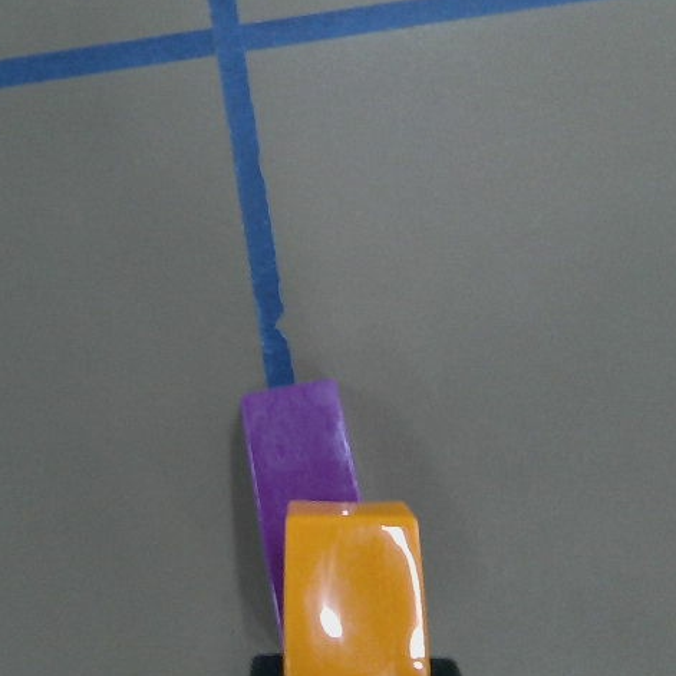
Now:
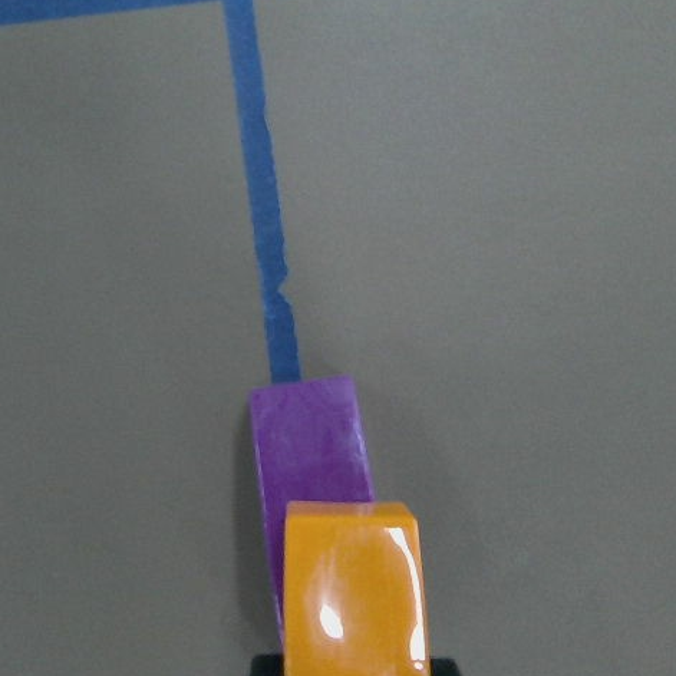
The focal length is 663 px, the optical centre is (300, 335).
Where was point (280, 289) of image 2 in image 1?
[277, 325]
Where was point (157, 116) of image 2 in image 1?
[159, 167]
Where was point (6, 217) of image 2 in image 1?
[23, 265]
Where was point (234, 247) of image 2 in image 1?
[233, 287]
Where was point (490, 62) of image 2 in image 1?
[469, 105]
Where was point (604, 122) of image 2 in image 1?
[579, 159]
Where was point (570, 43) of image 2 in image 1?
[545, 85]
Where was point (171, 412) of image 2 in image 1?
[179, 441]
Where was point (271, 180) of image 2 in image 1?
[267, 223]
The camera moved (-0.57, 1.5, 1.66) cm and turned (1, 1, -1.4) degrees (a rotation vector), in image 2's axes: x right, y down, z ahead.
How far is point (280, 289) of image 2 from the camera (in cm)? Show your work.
Match in image 1: (277, 325)
Lens distortion: small
With the camera's turn undone = (277, 325) rotated by (-1, -1, 1.4) degrees = (266, 336)
Parallax in y = 336 - 289 = 47 px
Pixels from centre = 336 - 335 = 1 px
Depth = (focal length * move down - pixels from centre * move ahead) / parallax = (663 * 1.5 - 1 * 1.66) / 47 = (994.5 - 1.66) / 47 = 992.84 / 47 = 21.1 cm
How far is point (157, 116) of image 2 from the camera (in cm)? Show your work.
Match in image 1: (159, 167)
Lens distortion: small
With the camera's turn undone = (159, 167) rotated by (-1, -1, 1.4) degrees = (152, 175)
Parallax in y = 175 - 116 = 59 px
Pixels from centre = 175 - 335 = -160 px
Depth = (focal length * move down - pixels from centre * move ahead) / parallax = (663 * 1.5 - (-160) * 1.66) / 59 = (994.5 - (-265.6)) / 59 = 1260.1 / 59 = 21.4 cm
